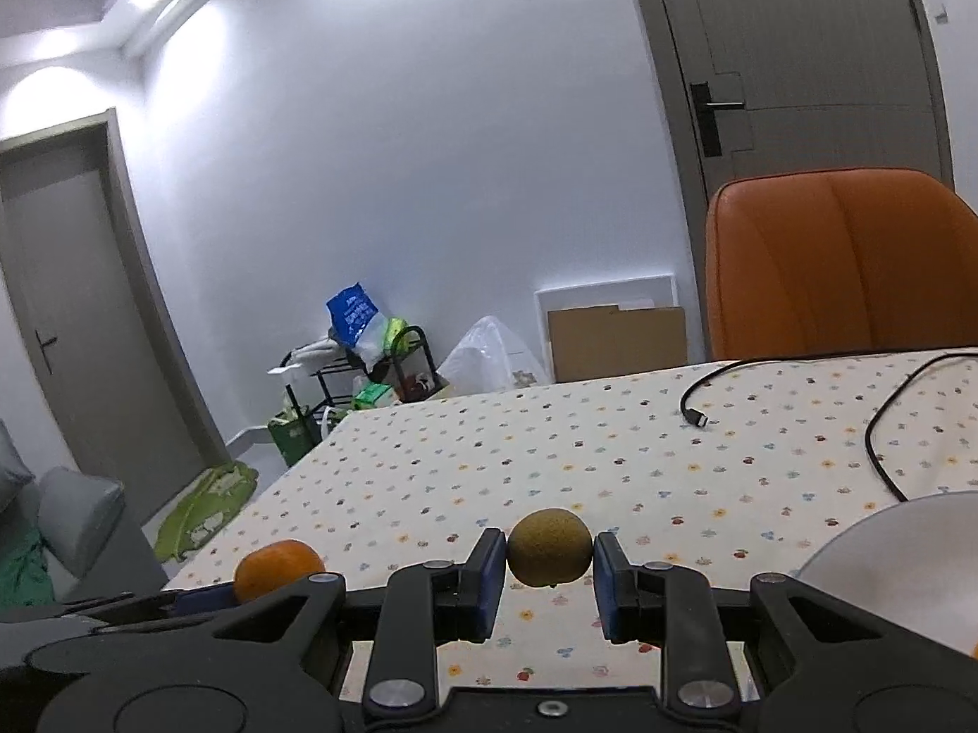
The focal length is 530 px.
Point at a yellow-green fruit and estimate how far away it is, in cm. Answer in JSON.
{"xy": [551, 543], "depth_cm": 13.5}
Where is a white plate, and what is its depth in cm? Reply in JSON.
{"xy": [938, 566], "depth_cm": 18.4}
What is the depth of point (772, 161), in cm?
132.7
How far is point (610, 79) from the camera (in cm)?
134.3
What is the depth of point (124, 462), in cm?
193.4
